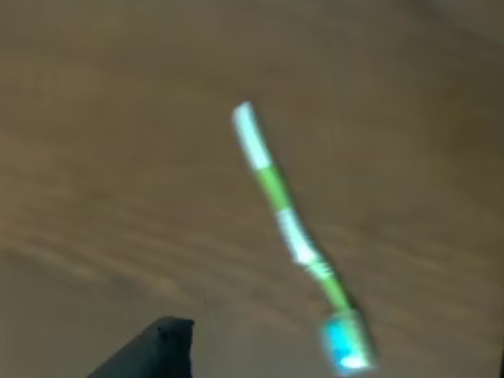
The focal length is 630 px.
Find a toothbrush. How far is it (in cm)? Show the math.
Location: (343, 332)
Edges: (247, 102), (359, 371)
Size in the image = √((359 − 247)² + (371 − 102)²) = 291 px
Real size ≈ 19.2 cm
Distance = focal length × real size / size in the image = 630 × 19.2 / 291 = 41.6 cm
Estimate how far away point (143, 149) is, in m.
0.438
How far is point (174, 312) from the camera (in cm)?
40.0
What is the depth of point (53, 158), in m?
0.438
